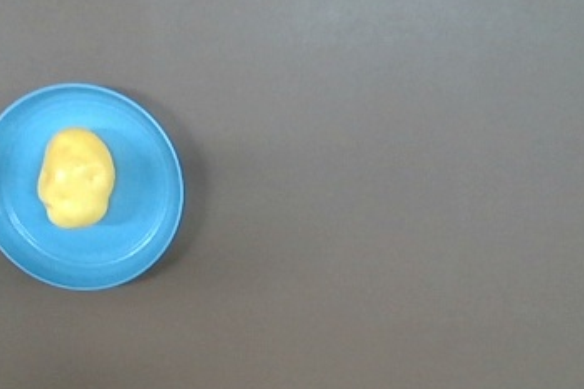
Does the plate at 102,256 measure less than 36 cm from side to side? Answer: yes
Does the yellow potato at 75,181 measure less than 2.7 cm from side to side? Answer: no
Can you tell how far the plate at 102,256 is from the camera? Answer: roughly 62.8 cm
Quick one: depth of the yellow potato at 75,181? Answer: roughly 57.0 cm
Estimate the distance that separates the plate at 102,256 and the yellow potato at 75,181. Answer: roughly 9.3 cm
